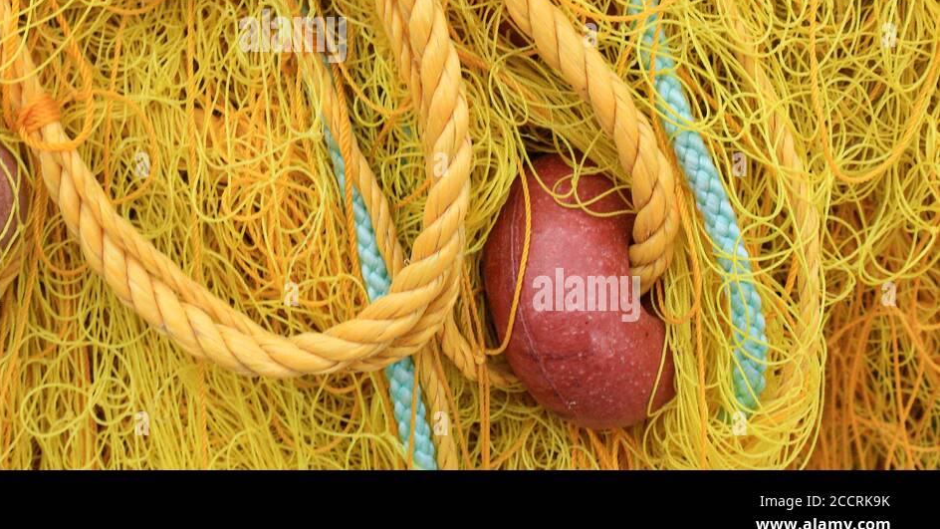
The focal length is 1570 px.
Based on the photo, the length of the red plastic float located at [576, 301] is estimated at 12 cm.
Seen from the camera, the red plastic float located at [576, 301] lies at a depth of 71 cm.
